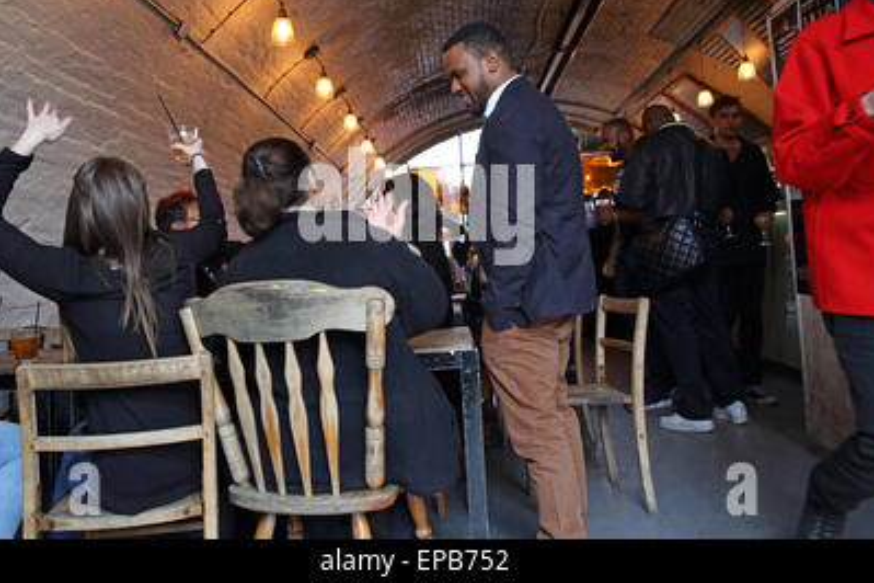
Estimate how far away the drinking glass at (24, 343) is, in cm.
212.1
